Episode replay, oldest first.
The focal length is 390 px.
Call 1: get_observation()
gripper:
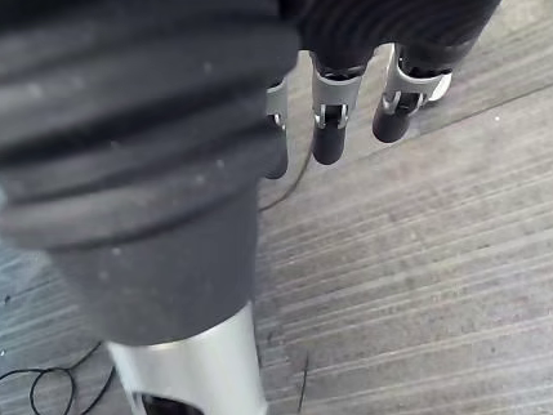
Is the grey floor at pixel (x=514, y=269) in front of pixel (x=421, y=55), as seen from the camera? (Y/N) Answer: N
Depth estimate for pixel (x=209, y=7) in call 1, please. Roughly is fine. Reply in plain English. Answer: Pixel (x=209, y=7) in call 1 sits 2 inches from the camera.
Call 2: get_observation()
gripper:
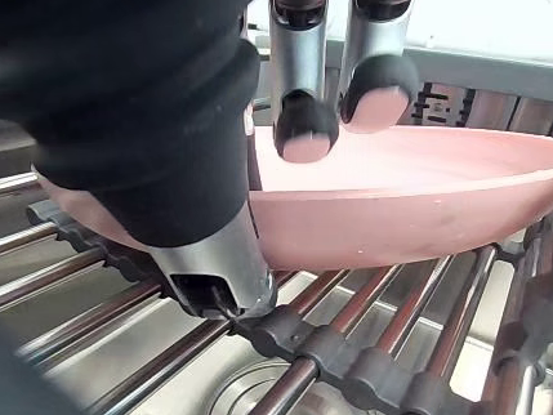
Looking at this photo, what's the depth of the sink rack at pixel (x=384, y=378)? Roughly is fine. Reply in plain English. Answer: From the viewpoint of this photo, the sink rack at pixel (x=384, y=378) is 4 inches away.
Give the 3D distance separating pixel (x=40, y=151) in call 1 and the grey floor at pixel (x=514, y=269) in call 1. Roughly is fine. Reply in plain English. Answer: A string stretched from pixel (x=40, y=151) in call 1 to the grey floor at pixel (x=514, y=269) in call 1 would measure 24 inches.
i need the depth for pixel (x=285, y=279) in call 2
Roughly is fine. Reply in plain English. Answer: The range from the camera to pixel (x=285, y=279) in call 2 is 5 inches.
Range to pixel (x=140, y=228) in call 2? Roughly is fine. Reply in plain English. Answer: The estimated depth of pixel (x=140, y=228) in call 2 from the camera is 3 inches.
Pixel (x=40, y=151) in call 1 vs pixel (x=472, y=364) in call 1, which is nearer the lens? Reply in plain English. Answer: Of pixel (x=40, y=151) in call 1 and pixel (x=472, y=364) in call 1, the camera is closer to pixel (x=40, y=151) in call 1.
